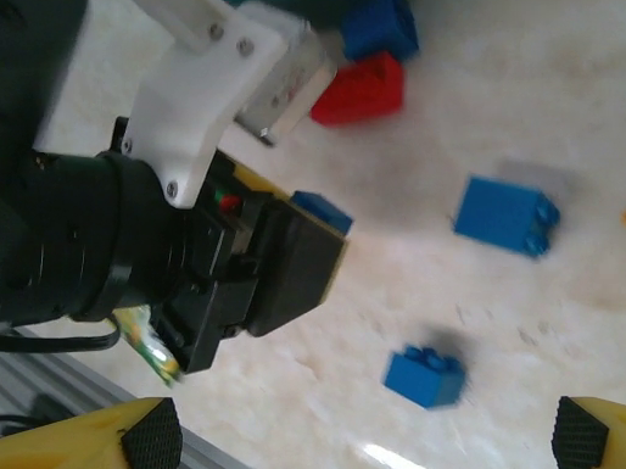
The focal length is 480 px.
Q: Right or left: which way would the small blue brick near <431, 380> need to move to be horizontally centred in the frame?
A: left
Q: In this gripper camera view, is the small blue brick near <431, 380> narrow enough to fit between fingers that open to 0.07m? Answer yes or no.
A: Yes
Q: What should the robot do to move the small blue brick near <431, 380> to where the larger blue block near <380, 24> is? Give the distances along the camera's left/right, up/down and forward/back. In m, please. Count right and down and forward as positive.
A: (-0.02, -0.21, 0.06)
